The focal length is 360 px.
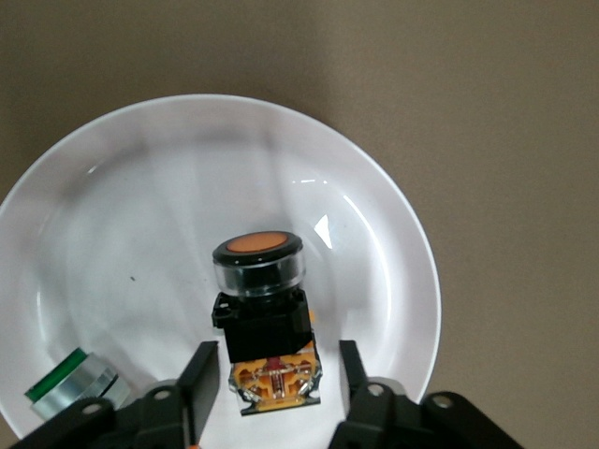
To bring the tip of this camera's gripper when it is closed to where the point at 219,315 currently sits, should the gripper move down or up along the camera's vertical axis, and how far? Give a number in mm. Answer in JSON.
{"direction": "up", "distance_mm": 26}

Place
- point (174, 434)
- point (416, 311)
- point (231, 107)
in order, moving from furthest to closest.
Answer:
point (416, 311)
point (231, 107)
point (174, 434)

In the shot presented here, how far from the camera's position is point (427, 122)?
6.08 inches

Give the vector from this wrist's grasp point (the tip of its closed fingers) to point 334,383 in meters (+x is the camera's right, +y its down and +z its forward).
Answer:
(0.026, 0.014, 0.006)

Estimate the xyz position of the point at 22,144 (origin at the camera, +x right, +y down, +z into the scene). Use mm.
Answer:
(-113, -33, 145)

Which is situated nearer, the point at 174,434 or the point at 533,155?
the point at 174,434

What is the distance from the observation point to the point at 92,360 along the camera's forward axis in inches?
5.75

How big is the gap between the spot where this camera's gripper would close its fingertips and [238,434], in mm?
44

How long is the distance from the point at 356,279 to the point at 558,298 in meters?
0.102

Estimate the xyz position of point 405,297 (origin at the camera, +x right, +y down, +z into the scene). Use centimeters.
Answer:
(4.6, 3.2, 15.9)

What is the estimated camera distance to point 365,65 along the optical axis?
148 mm

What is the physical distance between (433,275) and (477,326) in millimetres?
50

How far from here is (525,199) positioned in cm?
16.4

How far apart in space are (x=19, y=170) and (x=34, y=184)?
0.021 m

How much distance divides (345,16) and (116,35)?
3.57 inches

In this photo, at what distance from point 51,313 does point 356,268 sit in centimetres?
13.2

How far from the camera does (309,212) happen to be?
15.4cm

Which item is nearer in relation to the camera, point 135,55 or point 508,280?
point 135,55

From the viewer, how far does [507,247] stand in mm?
167

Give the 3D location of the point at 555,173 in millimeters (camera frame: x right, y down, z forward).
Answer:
(115, -24, 163)

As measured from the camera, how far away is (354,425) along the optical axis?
0.091m

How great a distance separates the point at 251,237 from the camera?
14.9cm

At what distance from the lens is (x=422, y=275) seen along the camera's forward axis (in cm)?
15.2

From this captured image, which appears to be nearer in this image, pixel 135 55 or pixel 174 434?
pixel 174 434

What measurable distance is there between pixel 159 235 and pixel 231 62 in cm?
7.7

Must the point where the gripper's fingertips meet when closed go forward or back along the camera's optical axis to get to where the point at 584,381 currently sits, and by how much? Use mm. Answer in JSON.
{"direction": "forward", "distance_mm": 20}

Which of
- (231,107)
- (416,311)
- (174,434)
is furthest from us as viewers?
(416,311)
